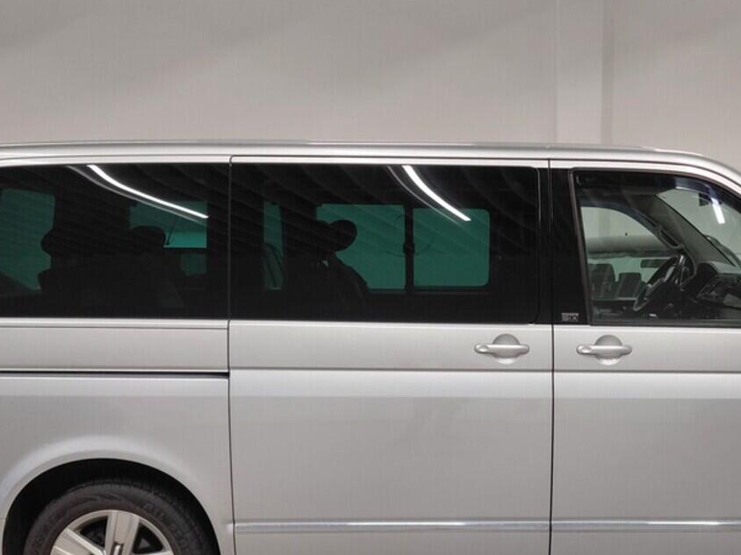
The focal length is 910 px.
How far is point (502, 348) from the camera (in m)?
3.250
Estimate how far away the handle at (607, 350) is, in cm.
328.7
